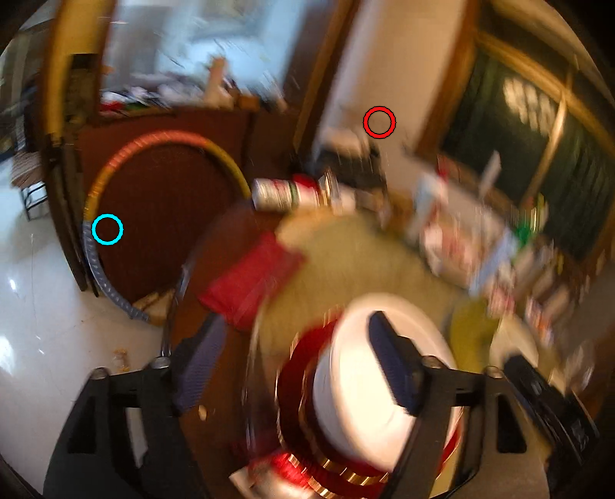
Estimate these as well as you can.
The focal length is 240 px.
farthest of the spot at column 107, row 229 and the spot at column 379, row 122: The spot at column 379, row 122
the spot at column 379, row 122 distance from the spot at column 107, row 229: 183.2 cm
